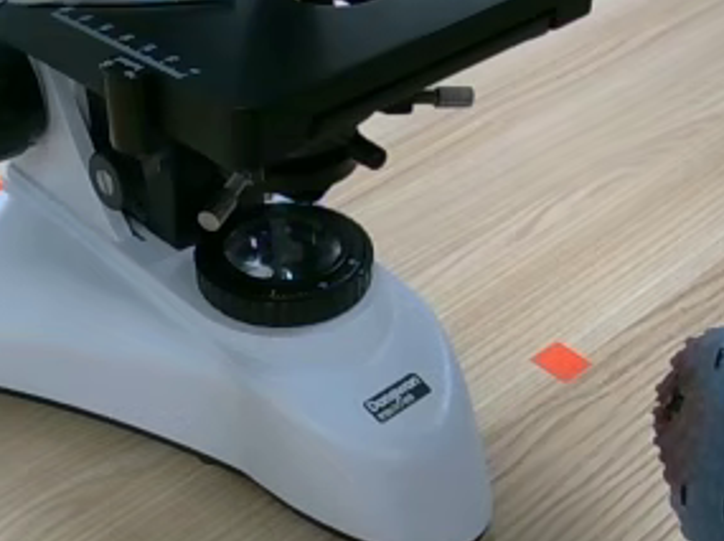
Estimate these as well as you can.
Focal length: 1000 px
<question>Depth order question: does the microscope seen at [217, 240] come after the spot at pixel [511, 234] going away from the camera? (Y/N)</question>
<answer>N</answer>
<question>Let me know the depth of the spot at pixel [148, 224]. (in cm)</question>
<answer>34.0 cm</answer>
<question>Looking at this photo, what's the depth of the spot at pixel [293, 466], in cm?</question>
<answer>34.4 cm</answer>
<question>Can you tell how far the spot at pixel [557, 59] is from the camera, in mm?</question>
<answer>700 mm</answer>
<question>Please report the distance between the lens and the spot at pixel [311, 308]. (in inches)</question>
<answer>13.6 in</answer>
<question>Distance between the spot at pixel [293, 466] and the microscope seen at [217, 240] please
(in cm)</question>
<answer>8.6 cm</answer>
